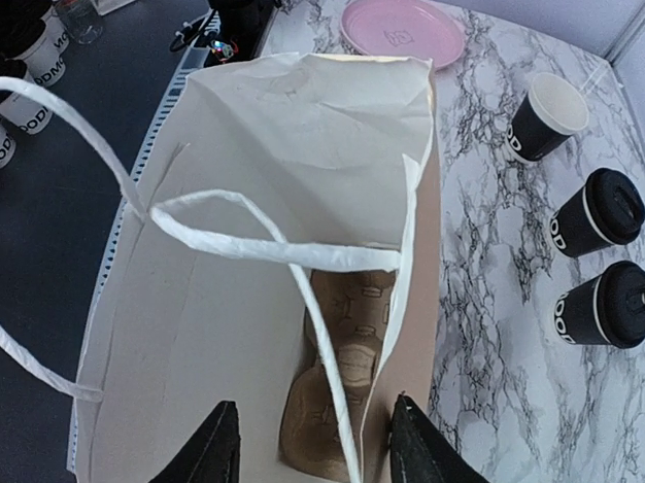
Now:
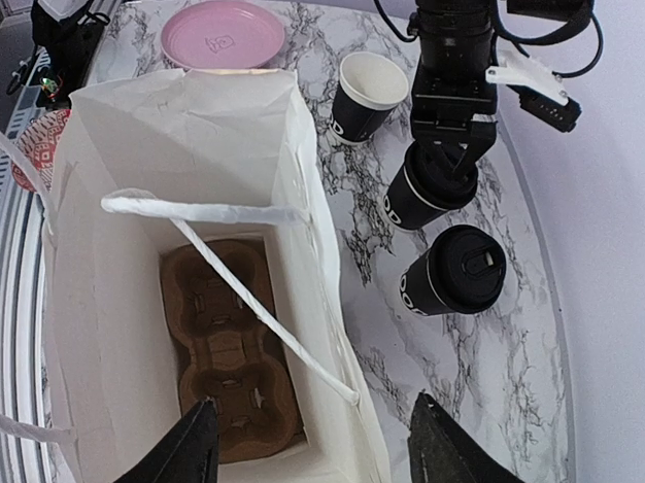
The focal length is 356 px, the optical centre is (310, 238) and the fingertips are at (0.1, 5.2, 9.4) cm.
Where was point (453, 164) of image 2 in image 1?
[636, 201]
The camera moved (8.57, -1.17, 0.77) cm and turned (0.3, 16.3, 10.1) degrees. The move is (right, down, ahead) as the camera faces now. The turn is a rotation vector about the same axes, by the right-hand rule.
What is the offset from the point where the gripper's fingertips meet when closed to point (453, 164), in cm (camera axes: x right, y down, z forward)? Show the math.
In image 1: (636, 201)
Lens distortion: too large to triangulate
Depth ~ 29.8 cm
Right of the camera ~ 12.9 cm
Down from the camera ~ -6.7 cm
From the fingertips = (right, down, depth) - fingertips = (12.9, -6.7, 29.8) - (0.1, 5.2, 9.4) = (12.8, -11.9, 20.4) cm
Is that point where the fingertips would close? no
